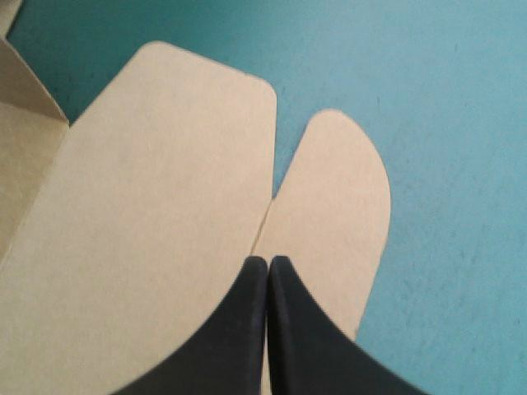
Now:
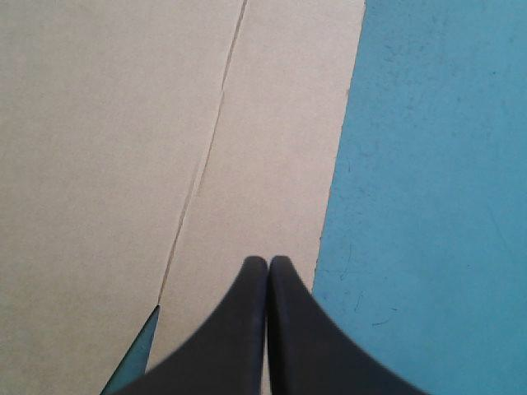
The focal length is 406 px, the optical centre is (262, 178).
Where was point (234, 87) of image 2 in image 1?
hidden
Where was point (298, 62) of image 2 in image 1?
hidden
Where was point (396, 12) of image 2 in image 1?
[419, 247]
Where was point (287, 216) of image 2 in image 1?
out of view
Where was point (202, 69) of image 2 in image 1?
hidden
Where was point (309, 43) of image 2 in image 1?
hidden
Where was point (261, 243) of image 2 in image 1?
out of view
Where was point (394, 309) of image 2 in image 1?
out of view
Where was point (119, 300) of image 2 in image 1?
out of view
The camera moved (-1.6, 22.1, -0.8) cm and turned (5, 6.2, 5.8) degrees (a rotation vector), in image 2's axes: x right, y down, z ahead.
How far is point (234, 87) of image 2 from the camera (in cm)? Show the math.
In image 1: hidden, so can't triangulate
Depth ≈ 27.8 cm
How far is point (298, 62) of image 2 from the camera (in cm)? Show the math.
In image 1: hidden, so can't triangulate
Depth ≈ 29.0 cm
